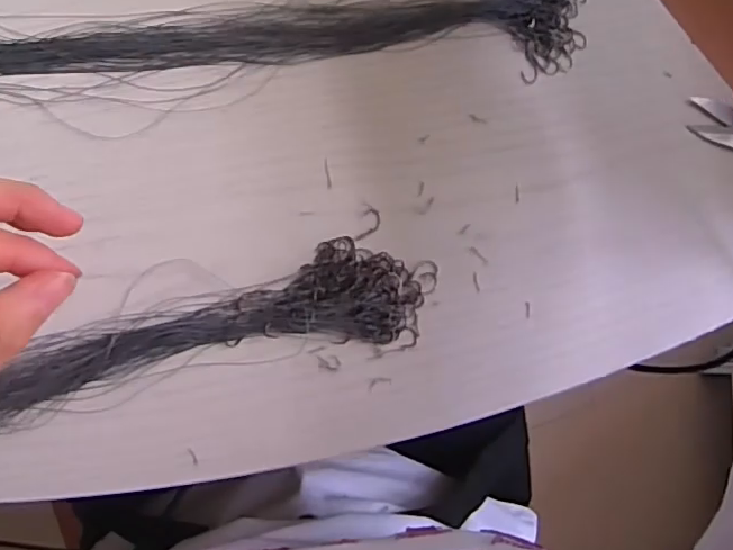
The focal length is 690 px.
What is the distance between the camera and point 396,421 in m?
0.315

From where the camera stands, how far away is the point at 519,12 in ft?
1.084

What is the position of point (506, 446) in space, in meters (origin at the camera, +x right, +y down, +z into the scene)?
(0.120, 0.142, 0.552)

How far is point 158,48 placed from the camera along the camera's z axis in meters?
0.299

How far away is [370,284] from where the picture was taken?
0.308 m

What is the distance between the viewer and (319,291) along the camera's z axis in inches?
11.98

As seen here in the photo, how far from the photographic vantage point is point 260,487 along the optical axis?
0.432 m

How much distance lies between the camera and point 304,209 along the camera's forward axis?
309 millimetres

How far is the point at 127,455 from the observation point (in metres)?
0.291

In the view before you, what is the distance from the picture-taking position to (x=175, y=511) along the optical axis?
420 mm

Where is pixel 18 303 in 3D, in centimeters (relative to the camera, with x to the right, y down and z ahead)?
(-10.0, 1.1, 18.5)
